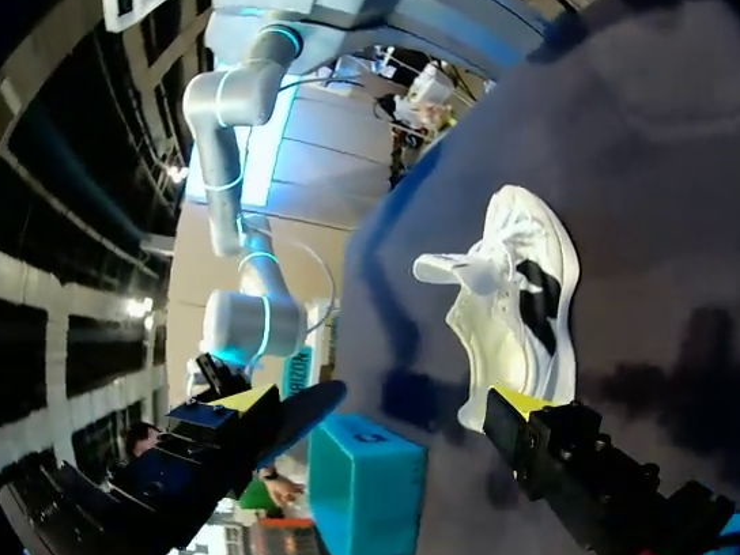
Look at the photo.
Operator: Would you say the surface at (310, 172) or the surface at (316, 343) is farther from the camera?
Robot: surface at (310, 172)
Operator: How far away does the surface at (206, 240) sit from the point where this was shot, in centimeters? No need to be exact. Number only.
Robot: 203
Operator: farther from camera: the surface at (163, 162) or the surface at (216, 369)?
Robot: surface at (163, 162)
Operator: what depth is the surface at (426, 41) at
(Unit: centimeters) No need to be exact. Number only.
Robot: 60
Operator: Depth estimate for the surface at (393, 391), please. (Unit: centimeters) No need to be exact. Number only.
Robot: 61
